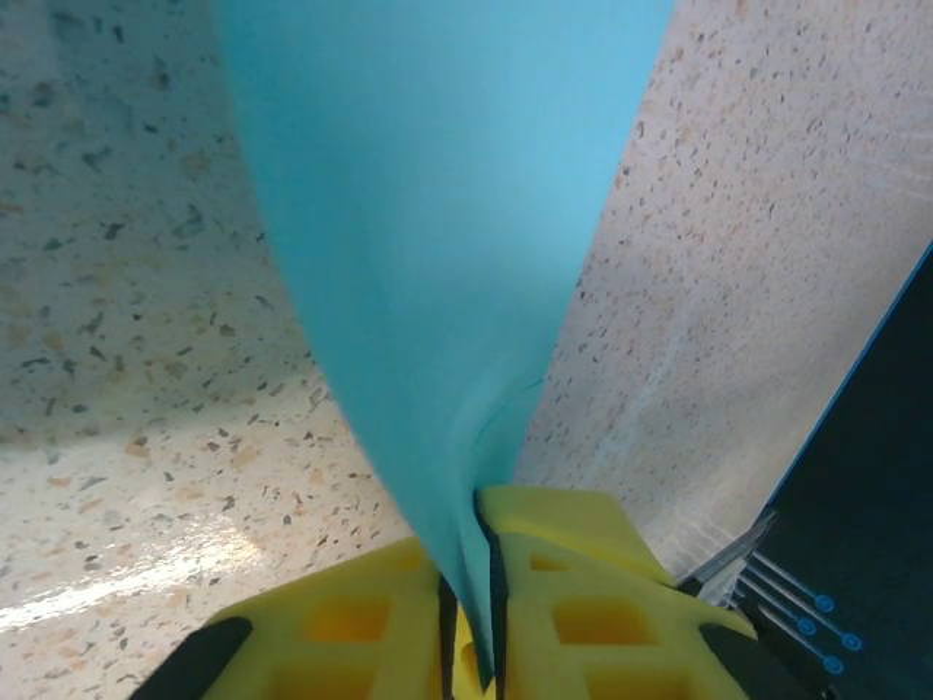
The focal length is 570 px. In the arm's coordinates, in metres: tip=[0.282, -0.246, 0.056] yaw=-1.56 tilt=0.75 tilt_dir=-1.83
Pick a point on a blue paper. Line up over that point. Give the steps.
Blue paper: pixel (435, 142)
Where the gripper would land: (331, 414)
Error right in the picture ≈ 0.030 m
Error up in the picture ≈ 0.051 m
Picture right, in the arm's axes = (cos(yaw), sin(yaw)) = (cos(-1.56), sin(-1.56)) = (0.011, -1.000)
Picture up, in the arm's axes = (-sin(yaw), cos(yaw)) = (1.000, 0.011)
Move = error right × picture right + error up × picture up = 0.030 × (0.011, -1.000) + 0.051 × (1.000, 0.011) = (0.051, -0.029) m
Target = tip + move = (0.282, -0.246) + (0.051, -0.029) = (0.333, -0.275) m
Length of the move = √(0.051² + (-0.029)²) = 0.059 m
Lined up before the move (within 0.02 m)? 0.059 ≥ 0.02, so no
